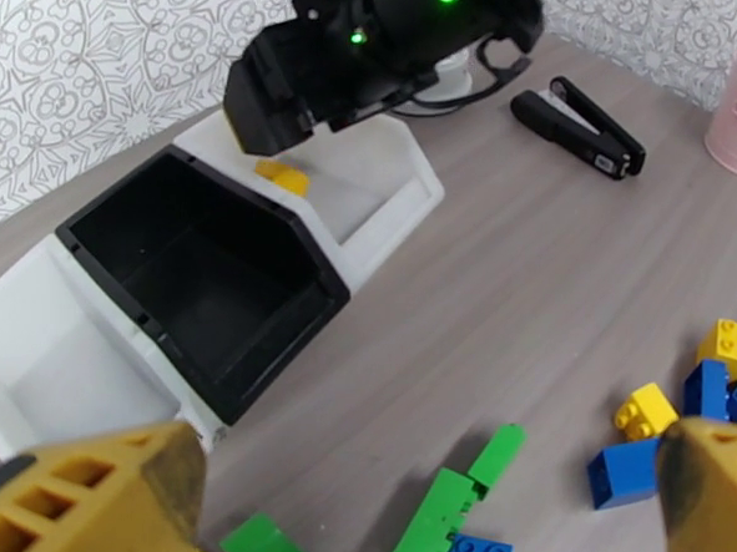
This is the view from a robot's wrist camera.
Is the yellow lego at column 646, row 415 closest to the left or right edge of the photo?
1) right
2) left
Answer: 1
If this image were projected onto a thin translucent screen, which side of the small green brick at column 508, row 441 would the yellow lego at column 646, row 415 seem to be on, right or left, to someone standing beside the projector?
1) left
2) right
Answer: 2
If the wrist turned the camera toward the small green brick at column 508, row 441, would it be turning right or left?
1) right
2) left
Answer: 1
